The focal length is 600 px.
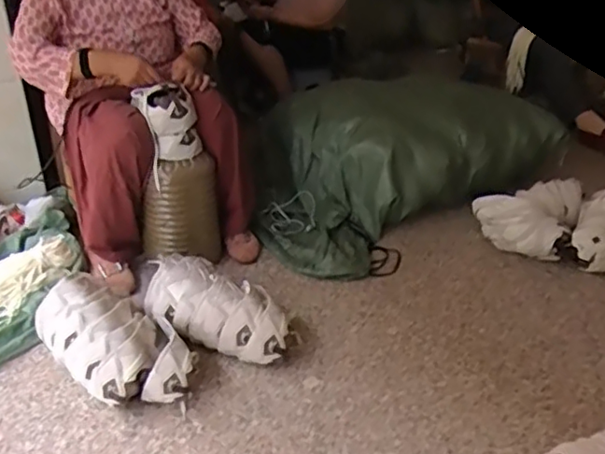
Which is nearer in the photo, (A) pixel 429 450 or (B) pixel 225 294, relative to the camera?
(A) pixel 429 450

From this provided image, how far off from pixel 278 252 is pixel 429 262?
406mm

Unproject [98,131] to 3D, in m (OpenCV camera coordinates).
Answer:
(-0.453, -0.212, 1.339)

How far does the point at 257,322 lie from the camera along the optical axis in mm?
1218

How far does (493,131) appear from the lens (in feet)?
5.887

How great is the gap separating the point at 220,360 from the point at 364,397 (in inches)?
12.31

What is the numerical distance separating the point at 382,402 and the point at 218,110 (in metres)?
0.742

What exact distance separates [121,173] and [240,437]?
2.083ft

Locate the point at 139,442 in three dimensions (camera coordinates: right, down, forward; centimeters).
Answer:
(-30.0, 39.7, 111.2)

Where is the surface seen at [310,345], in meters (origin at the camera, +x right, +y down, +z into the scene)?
(0.018, 0.261, 1.334)

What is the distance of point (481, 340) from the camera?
1.349 metres

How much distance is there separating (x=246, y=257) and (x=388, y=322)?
1.411ft

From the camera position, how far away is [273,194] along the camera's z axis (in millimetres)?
1921

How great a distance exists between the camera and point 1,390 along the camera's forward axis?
1.225 metres

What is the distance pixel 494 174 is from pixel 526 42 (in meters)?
0.839

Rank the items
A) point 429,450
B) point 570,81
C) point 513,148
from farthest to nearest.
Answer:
point 570,81, point 513,148, point 429,450

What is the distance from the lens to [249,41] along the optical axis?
7.409 feet

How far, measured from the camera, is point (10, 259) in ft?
4.861

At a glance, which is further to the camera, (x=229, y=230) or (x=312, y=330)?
(x=229, y=230)

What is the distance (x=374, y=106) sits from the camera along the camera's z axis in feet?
6.154

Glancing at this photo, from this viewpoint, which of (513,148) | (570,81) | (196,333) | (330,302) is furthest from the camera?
(570,81)

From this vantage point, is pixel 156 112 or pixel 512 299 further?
pixel 512 299

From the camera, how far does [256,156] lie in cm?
188.6
